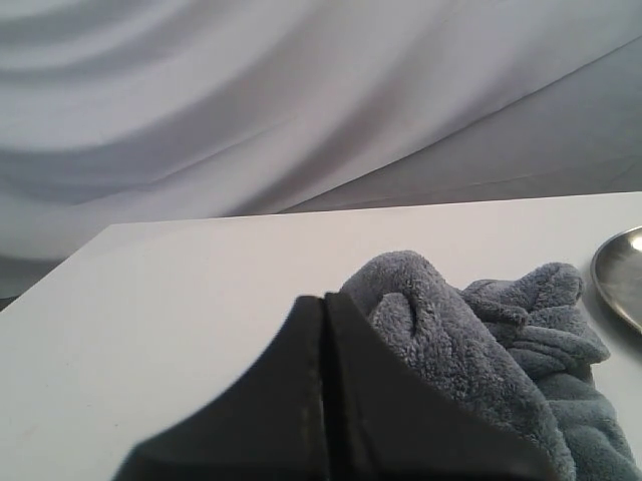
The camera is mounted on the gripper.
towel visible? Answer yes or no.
Yes

